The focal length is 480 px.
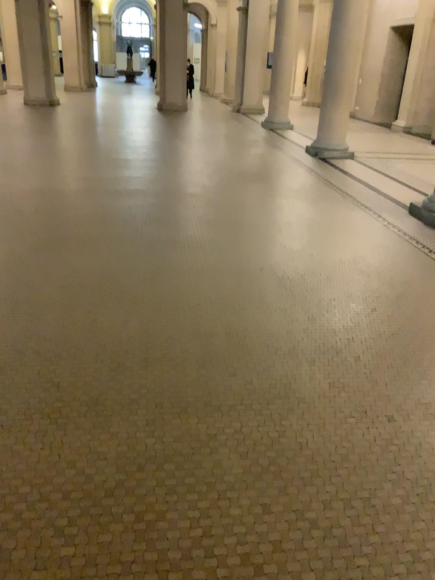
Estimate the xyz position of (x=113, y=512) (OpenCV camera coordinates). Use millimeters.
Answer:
(-380, 839, 1767)

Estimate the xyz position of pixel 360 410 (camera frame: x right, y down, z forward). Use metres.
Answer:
(0.71, 0.62, 2.38)

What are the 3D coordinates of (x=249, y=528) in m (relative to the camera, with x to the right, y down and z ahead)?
(0.12, 0.88, 1.73)

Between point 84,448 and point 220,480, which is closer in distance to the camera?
point 220,480

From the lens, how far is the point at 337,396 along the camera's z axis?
8.10 ft

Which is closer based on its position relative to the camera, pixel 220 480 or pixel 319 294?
pixel 220 480

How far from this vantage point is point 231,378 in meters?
2.57

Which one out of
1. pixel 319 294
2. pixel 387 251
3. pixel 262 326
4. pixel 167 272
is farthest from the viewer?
pixel 387 251

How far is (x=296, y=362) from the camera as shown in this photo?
2744 millimetres

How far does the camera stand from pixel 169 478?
6.31 feet

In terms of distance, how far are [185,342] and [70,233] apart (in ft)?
7.23

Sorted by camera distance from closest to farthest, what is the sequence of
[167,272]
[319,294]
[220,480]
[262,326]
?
[220,480] → [262,326] → [319,294] → [167,272]

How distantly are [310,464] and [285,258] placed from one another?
245 cm

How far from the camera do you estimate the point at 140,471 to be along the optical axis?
1952 millimetres

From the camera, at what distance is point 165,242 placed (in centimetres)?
447

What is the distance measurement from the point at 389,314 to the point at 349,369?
82 centimetres

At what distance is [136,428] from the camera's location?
218 centimetres

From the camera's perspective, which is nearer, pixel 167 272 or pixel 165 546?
pixel 165 546

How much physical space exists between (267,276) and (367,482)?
2120mm

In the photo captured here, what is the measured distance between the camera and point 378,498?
188 cm

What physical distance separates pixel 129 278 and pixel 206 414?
1684 mm

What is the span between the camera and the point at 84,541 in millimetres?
1650

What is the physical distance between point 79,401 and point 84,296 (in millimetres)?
1178
